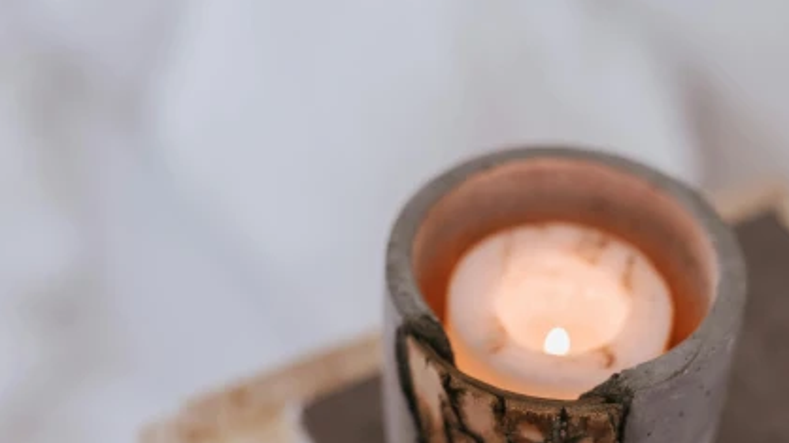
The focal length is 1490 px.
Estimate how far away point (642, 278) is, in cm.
35.5
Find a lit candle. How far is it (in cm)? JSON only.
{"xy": [555, 310], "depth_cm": 35.4}
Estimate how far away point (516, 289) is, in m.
0.356
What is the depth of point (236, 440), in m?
0.436
